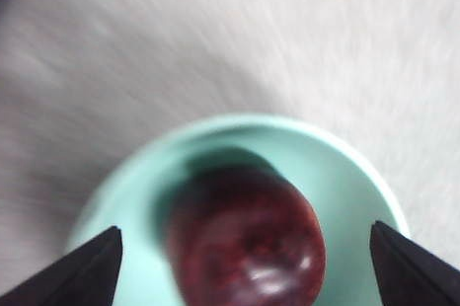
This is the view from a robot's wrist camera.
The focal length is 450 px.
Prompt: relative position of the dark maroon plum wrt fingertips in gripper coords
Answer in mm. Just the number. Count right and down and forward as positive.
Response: -2, +16, +20

